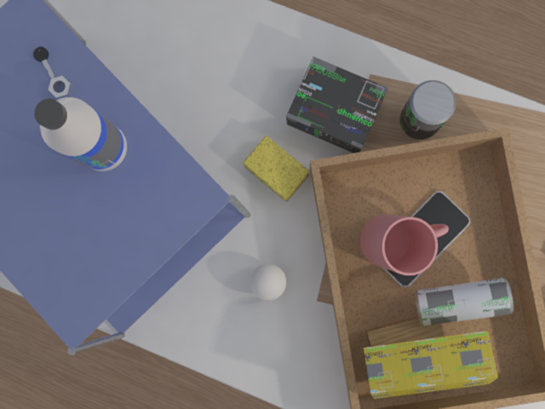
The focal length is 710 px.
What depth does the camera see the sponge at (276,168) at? 1104 millimetres
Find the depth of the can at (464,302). 1012 millimetres
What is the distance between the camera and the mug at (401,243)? 1100 millimetres
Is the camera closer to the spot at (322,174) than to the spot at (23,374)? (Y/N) Y
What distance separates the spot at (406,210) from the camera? 1121 millimetres
